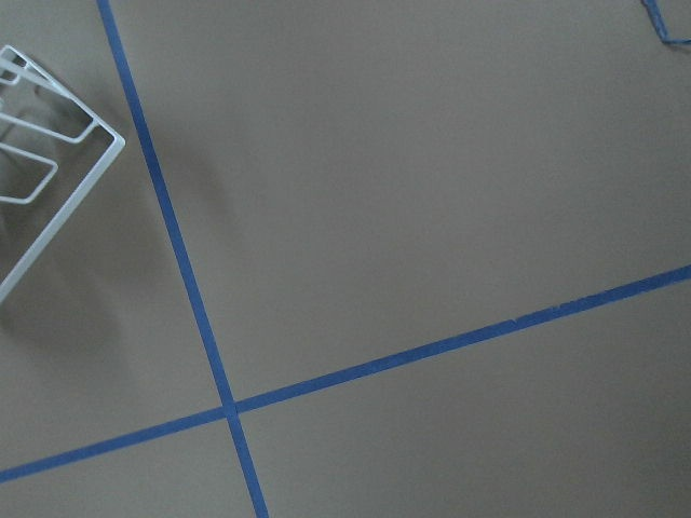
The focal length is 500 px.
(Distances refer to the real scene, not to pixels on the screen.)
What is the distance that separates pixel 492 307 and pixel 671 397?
14.8 cm

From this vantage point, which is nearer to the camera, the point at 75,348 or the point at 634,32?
the point at 634,32

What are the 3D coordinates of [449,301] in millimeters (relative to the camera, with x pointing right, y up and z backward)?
(80, -31, -387)

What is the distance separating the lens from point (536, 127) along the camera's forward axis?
1.250 ft

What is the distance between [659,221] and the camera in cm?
37.5

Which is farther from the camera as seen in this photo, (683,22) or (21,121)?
(21,121)

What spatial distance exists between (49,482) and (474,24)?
0.502 meters

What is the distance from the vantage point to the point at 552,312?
38.1cm

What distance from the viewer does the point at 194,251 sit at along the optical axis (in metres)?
0.401

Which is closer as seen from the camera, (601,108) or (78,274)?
(601,108)

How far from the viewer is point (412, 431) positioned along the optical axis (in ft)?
1.279

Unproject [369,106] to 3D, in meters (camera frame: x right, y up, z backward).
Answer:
(0.018, 0.121, -0.390)

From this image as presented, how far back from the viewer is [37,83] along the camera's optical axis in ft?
1.342

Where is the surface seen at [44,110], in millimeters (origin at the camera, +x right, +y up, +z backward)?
(-246, 124, -409)

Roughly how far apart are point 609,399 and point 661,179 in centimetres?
17.0

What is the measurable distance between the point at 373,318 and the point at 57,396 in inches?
10.51

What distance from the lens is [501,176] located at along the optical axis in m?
0.383

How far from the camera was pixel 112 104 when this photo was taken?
40.5 cm

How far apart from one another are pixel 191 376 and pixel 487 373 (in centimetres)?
23.3

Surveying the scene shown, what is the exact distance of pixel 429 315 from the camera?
38.8cm

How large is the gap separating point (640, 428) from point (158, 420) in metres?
0.374
